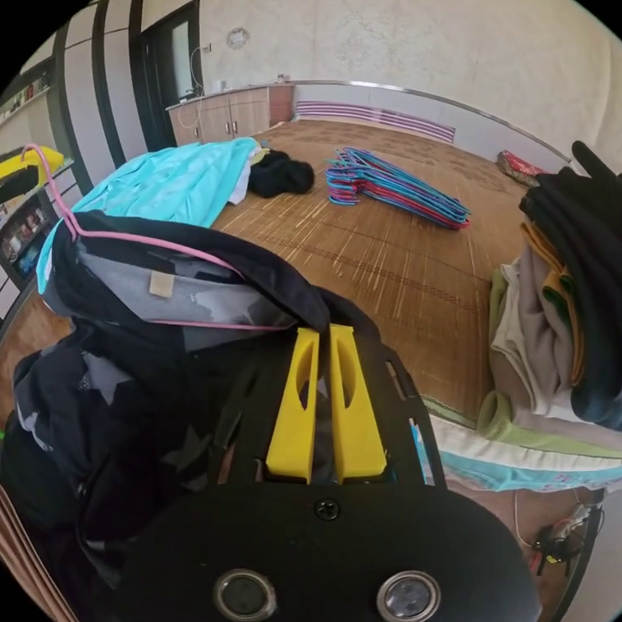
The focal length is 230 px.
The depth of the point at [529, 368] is 0.209 m.
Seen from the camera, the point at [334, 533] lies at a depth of 0.035 m.
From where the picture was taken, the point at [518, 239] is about 0.566 m away.
